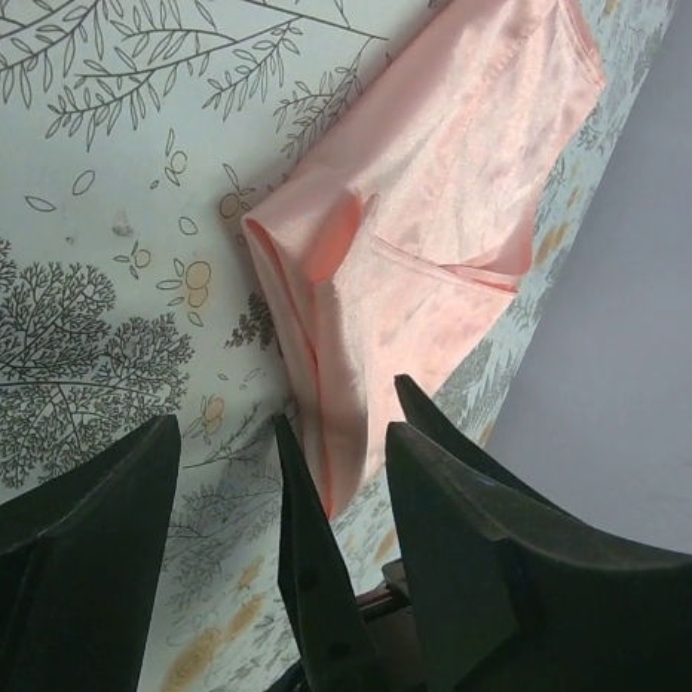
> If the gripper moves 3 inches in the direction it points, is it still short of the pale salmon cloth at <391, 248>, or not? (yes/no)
yes
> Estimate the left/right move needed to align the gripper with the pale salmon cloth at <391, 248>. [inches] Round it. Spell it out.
right: two inches
